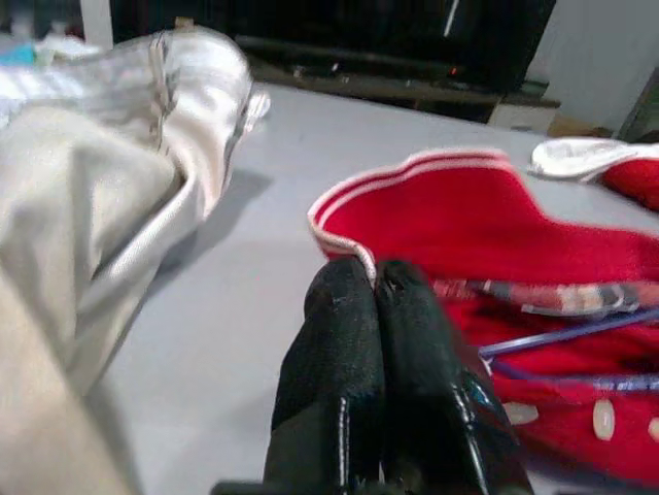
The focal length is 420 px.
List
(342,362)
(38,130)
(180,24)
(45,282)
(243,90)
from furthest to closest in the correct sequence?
(180,24)
(243,90)
(38,130)
(45,282)
(342,362)

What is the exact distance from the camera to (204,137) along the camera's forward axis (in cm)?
24.1

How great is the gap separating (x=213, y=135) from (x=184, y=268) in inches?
3.10

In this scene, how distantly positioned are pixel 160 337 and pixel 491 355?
15.0cm

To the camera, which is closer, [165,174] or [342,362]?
[342,362]

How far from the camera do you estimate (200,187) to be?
0.227 metres

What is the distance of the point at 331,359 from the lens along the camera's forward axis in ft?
0.200

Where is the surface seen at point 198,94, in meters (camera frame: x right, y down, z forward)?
(-0.081, -0.092, 0.249)

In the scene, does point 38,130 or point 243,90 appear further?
point 243,90

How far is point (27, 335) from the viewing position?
4.41 inches

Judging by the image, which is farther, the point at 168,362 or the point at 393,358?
the point at 168,362

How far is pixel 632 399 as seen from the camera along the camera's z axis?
0.153 metres

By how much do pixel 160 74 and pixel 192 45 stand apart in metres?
0.030

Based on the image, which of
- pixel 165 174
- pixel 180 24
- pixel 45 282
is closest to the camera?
pixel 45 282

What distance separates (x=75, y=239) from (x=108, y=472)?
79mm

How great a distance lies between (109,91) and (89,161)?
0.507 feet

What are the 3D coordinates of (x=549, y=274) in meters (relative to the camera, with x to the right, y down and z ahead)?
(0.103, 0.012, 0.200)

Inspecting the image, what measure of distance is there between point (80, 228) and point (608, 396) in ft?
0.659

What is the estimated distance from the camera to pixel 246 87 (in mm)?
275

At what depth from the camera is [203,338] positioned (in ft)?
0.636

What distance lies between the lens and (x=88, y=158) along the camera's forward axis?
0.168m

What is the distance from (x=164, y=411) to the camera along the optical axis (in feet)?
0.520

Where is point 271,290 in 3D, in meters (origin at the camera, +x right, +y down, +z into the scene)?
(-0.035, 0.023, 0.235)
